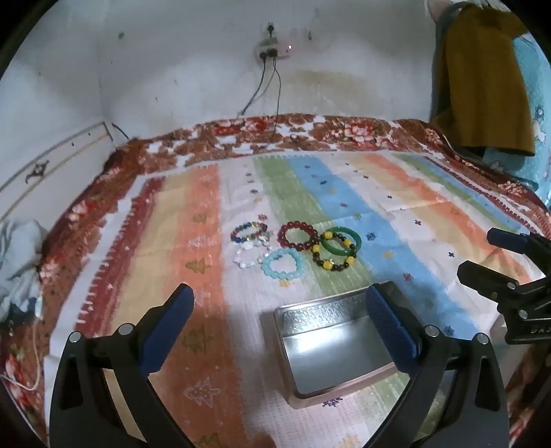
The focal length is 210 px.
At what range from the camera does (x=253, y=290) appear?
0.289 metres

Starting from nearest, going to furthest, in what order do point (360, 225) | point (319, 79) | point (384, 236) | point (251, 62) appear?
point (384, 236) → point (360, 225) → point (251, 62) → point (319, 79)

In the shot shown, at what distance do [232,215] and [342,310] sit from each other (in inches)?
11.91

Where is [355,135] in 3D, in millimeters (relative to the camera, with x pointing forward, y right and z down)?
(935, 379, -456)

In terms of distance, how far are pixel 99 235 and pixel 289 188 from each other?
1.667ft

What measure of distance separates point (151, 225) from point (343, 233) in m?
0.417

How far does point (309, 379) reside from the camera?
0.609 ft

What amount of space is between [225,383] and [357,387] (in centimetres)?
13.7

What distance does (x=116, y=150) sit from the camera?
0.783m

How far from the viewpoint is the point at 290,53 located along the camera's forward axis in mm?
810

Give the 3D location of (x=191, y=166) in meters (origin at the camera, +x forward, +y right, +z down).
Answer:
(0.683, -0.309, -0.217)

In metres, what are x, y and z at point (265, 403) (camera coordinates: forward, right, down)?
(0.161, -0.014, 0.180)

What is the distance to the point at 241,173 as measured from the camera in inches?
24.35

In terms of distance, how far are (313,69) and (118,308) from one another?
1.257 m

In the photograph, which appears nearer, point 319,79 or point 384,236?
point 384,236

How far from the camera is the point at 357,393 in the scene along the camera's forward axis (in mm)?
165

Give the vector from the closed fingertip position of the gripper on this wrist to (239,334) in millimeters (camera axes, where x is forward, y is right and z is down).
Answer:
(100, -48, 94)

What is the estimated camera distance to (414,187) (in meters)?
0.561

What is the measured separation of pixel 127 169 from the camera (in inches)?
26.69

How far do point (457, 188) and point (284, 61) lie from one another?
39.68 inches

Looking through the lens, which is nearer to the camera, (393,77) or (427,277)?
(427,277)

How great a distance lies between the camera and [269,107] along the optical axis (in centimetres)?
100.3

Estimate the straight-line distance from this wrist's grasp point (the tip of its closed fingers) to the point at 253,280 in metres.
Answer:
0.184

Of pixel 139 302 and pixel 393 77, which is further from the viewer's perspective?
pixel 393 77

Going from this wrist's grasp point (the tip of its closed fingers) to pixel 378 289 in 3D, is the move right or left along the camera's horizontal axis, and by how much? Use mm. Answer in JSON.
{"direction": "right", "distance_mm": 52}

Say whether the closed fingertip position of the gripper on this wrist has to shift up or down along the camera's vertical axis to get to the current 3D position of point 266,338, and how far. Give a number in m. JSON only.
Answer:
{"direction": "down", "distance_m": 0.098}

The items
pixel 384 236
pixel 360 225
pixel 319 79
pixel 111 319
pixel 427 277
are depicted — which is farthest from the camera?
pixel 319 79
